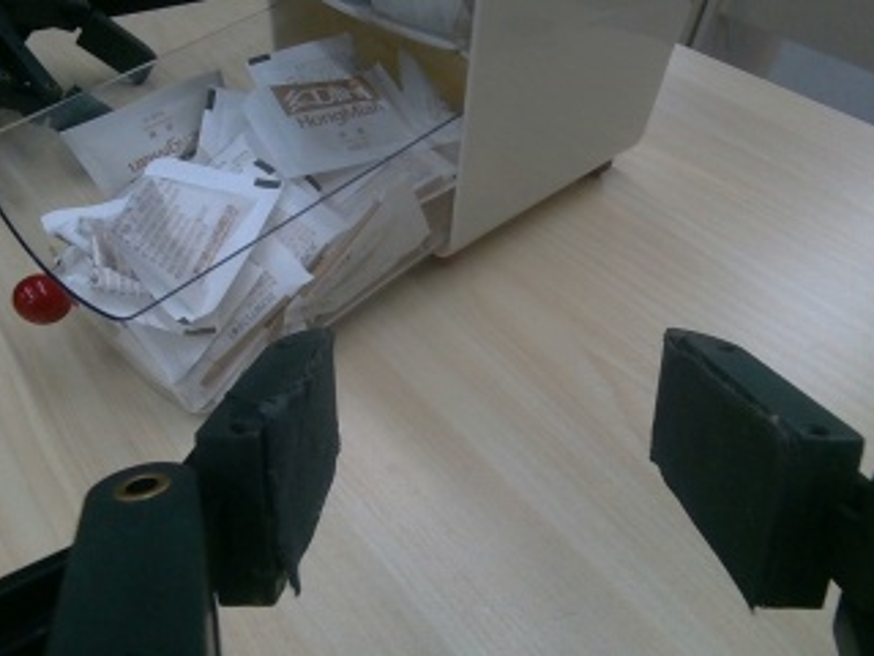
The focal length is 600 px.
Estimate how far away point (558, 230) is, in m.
0.302
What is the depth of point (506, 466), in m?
0.209
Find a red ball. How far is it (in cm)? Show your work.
Position in the image: (42, 302)
Edge pixels: (21, 282), (57, 318)
Size in the image = sqrt((57 - 21)**2 + (318 - 282)**2) = 51 px
True size ~ 1.6 cm
Distance = focal length * true size / size in the image = 600 * 1.6 / 51 = 18.8 cm
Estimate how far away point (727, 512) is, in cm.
8.1
